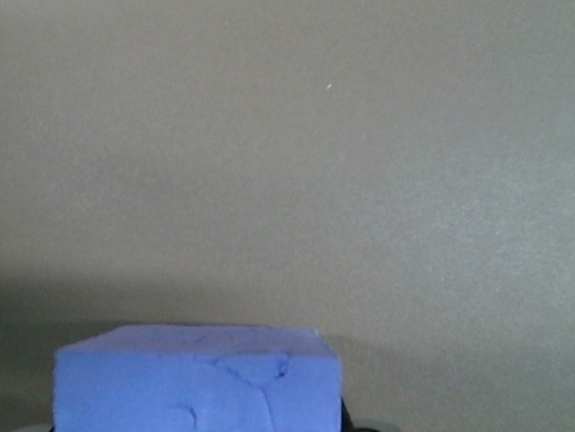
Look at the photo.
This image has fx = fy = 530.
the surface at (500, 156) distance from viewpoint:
7.9 in
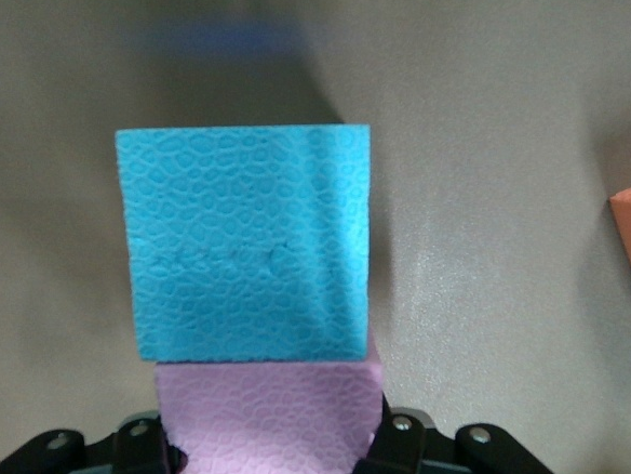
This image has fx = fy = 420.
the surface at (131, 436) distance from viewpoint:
4.3 in
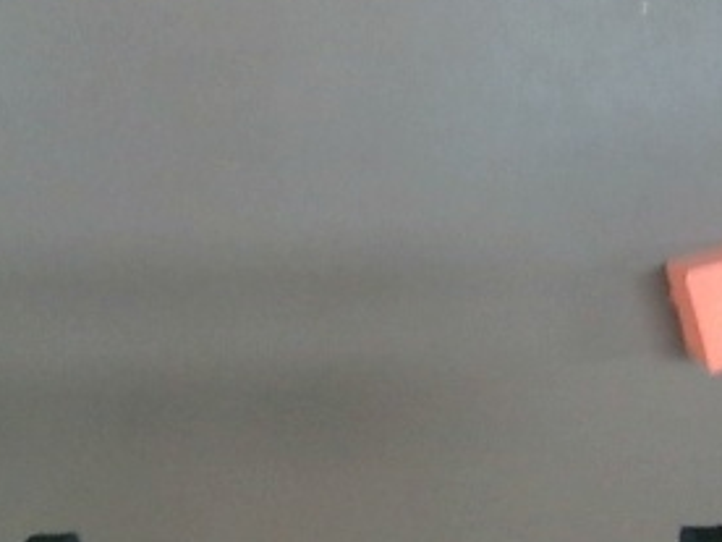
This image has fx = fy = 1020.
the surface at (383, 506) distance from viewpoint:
26.2 in
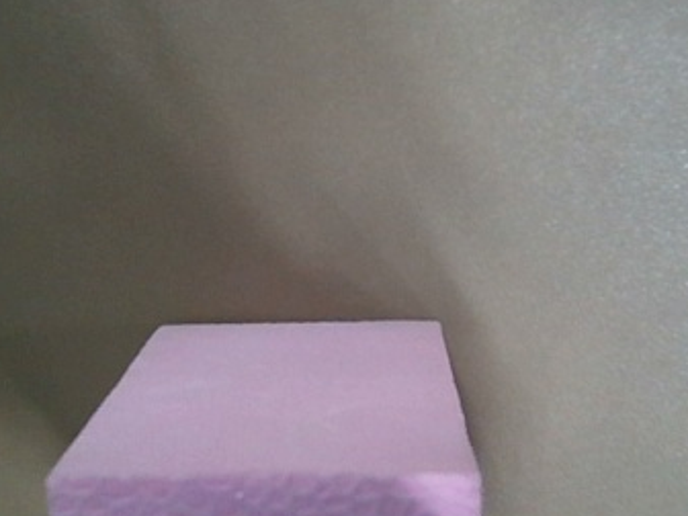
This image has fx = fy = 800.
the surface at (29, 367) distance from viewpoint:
6.8 in
